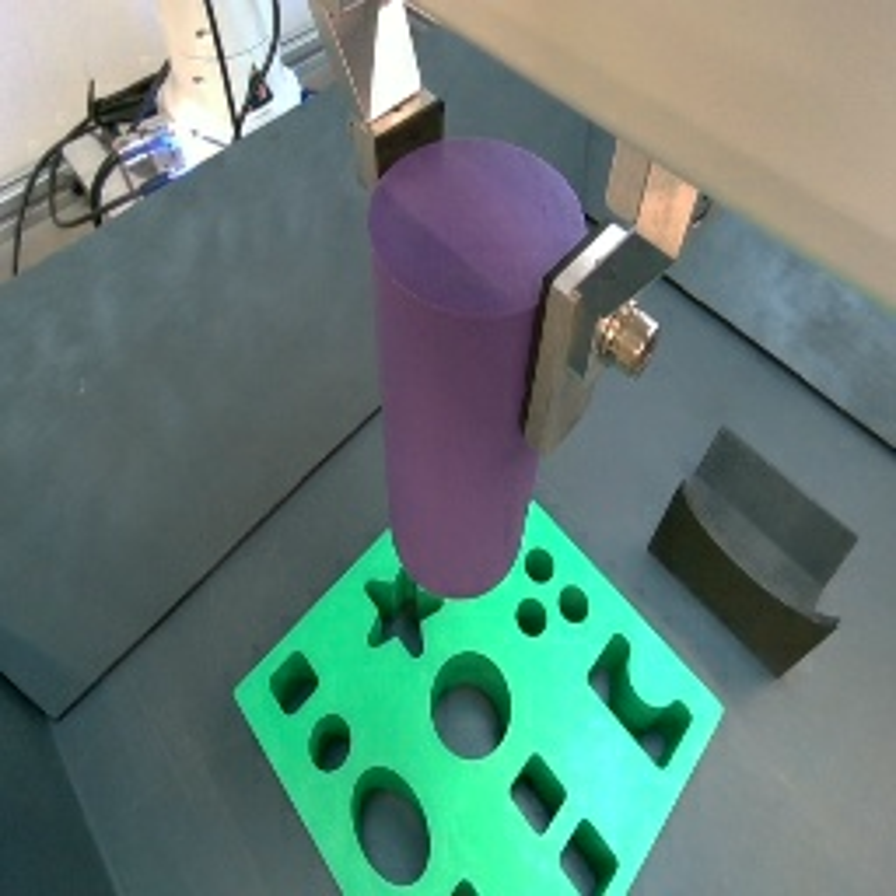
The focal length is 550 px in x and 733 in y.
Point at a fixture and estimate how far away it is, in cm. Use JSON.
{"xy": [754, 547], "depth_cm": 45.9}
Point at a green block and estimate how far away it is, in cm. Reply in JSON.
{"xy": [491, 726], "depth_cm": 38.8}
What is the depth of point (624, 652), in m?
0.378
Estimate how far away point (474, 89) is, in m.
0.530
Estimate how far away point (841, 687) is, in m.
0.409
